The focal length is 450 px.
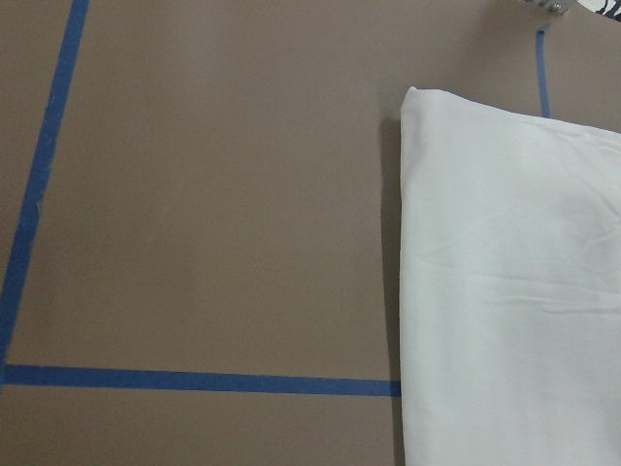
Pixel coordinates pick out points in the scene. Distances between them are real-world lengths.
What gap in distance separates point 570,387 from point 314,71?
311 millimetres

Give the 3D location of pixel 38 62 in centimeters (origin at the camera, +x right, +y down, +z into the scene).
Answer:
(-16.9, -10.7, 27.8)

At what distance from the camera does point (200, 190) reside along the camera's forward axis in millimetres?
291

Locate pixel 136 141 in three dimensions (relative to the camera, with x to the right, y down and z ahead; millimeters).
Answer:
(-110, -60, 285)

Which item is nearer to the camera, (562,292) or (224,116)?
(224,116)

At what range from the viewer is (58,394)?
0.238 metres

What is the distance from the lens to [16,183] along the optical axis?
25.6 cm

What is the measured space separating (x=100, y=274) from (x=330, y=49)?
9.35 inches

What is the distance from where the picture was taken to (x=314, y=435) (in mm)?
276

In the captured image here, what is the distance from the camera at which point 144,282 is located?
266 mm

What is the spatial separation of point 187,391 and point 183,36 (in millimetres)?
236

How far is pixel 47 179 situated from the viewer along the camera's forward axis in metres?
0.262

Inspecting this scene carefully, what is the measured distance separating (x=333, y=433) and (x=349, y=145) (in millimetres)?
200

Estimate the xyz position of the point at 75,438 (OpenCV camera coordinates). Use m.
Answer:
(-0.123, 0.106, 0.235)

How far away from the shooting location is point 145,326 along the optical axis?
260 millimetres

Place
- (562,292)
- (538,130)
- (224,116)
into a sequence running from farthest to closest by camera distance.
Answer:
(538,130), (562,292), (224,116)

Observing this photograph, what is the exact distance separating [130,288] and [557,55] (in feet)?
1.477

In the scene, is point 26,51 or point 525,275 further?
point 525,275

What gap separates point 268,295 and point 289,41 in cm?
19.5

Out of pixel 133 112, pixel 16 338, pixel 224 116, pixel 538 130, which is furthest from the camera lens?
pixel 538 130

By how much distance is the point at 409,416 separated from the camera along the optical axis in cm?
29.5

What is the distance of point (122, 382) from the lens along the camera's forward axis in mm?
249
